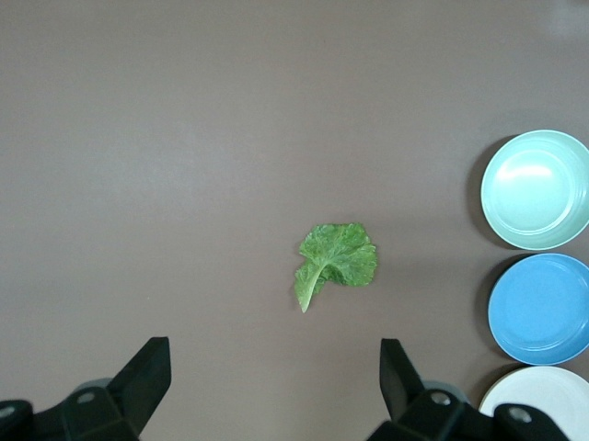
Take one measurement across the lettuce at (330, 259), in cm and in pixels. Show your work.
Real size ≈ 14.0 cm
Edge pixels: (296, 275), (371, 242)
Size in the image = sqrt((371 - 296)^2 + (275 - 242)^2) = 82 px
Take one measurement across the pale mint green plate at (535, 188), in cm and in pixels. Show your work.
Real size ≈ 19.6 cm
Edge pixels: (535, 131), (535, 249)
Size in the image = 249 - 131 = 118 px
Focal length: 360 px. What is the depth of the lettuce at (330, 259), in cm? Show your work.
Distance from the camera = focal length * real size / size in the image = 360 * 14.0 / 82 = 61.5 cm
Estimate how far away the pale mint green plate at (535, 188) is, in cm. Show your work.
Distance from the camera = focal length * real size / size in the image = 360 * 19.6 / 118 = 59.8 cm
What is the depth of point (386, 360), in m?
0.14
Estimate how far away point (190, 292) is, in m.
0.63
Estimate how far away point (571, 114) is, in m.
0.60
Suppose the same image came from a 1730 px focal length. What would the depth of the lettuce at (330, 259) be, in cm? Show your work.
Distance from the camera = focal length * real size / size in the image = 1730 * 14.0 / 82 = 295.4 cm
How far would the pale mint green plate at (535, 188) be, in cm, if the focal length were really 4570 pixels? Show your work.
Distance from the camera = focal length * real size / size in the image = 4570 * 19.6 / 118 = 759.1 cm
